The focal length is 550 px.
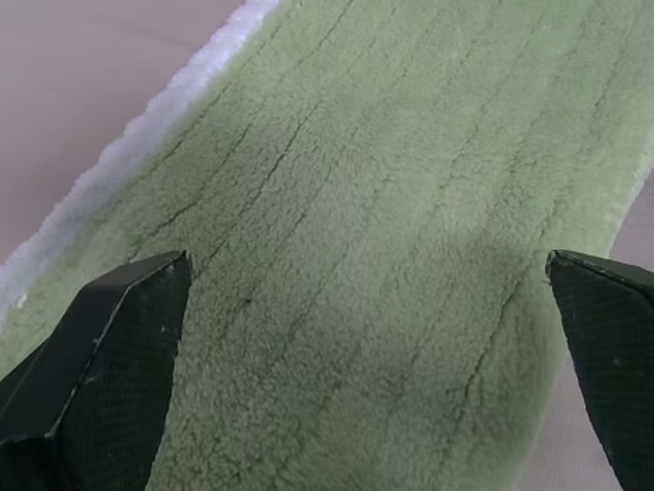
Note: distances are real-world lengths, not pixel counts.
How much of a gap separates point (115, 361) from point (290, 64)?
0.101 metres

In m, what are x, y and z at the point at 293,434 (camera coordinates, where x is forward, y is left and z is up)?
(0.096, 0.006, -0.033)

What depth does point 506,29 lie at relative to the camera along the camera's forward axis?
0.156 metres

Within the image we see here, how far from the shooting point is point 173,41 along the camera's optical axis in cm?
16.6

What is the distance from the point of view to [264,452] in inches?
3.72

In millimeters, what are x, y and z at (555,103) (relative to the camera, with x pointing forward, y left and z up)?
(143, -60, 37)

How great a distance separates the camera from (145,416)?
7.6 cm

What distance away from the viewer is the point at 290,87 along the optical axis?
140mm

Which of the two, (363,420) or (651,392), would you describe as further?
(363,420)

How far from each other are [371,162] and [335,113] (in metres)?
0.018

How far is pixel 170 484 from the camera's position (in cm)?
9.2

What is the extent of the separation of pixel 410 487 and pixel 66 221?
8.7 centimetres

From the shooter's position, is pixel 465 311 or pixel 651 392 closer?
pixel 651 392

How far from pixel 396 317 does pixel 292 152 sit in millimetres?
46

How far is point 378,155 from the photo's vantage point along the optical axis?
0.428 feet

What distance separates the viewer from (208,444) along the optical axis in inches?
3.73

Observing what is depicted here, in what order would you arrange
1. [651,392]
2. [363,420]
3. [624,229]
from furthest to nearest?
[624,229] > [363,420] > [651,392]

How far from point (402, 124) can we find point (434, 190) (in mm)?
22

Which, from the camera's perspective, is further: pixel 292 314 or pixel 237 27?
pixel 237 27

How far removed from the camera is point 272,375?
10.1cm

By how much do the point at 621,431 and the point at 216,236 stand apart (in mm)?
80

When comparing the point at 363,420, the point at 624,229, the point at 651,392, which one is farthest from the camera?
the point at 624,229

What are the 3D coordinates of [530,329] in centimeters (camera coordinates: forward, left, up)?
(10.9, -4.0, -1.6)
